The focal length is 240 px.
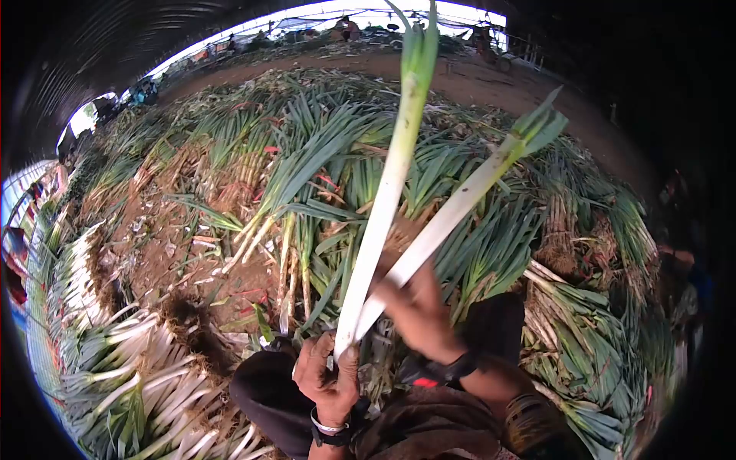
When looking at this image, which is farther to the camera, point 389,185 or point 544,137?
point 544,137

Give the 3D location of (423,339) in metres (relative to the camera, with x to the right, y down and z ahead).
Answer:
(0.057, 0.110, 0.202)

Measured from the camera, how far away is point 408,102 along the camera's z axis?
0.178m

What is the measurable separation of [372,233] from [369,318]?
0.297ft

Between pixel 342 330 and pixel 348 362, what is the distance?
1.51 inches

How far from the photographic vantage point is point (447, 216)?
21.4cm

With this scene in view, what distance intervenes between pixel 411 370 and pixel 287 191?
0.812m

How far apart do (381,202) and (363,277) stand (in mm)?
67

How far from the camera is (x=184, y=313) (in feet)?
2.816

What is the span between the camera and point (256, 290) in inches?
38.52

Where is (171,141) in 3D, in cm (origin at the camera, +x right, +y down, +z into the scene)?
(-240.1, -104.3, 209.0)

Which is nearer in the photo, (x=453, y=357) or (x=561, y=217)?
(x=453, y=357)

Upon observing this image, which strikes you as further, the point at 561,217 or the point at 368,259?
the point at 561,217

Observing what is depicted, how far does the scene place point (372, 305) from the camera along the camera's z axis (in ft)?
0.722

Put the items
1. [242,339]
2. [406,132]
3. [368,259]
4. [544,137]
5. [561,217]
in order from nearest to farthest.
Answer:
[406,132]
[368,259]
[544,137]
[242,339]
[561,217]

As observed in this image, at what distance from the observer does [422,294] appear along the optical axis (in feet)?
0.678

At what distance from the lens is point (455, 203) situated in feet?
0.703

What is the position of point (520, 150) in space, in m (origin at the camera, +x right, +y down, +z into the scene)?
(0.185, -0.087, 0.222)

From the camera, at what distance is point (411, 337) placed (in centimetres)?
20.5

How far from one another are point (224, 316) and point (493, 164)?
113.6 centimetres

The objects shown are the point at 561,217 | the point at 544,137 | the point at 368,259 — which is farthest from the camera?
the point at 561,217

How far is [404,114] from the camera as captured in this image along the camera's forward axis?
178 mm

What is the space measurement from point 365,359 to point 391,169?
67.4 centimetres
